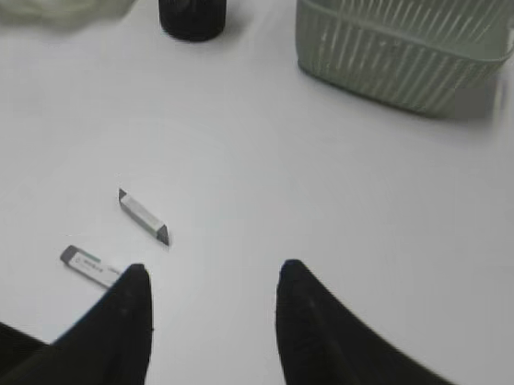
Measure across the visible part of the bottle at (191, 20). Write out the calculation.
Real span ≈ 7.1 cm
Opposite edges: (160, 20), (225, 20)
Apparent span = 225 − 160 = 65 px
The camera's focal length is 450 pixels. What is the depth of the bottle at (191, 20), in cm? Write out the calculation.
Depth = focal length × real span ÷ apparent span = 450 × 7.1 ÷ 65 = 49.2 cm
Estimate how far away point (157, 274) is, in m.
0.355
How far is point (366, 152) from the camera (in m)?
0.431
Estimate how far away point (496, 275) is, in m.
0.370
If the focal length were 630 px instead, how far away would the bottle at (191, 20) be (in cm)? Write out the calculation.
Depth = focal length × real span ÷ apparent span = 630 × 7.1 ÷ 65 = 68.8 cm
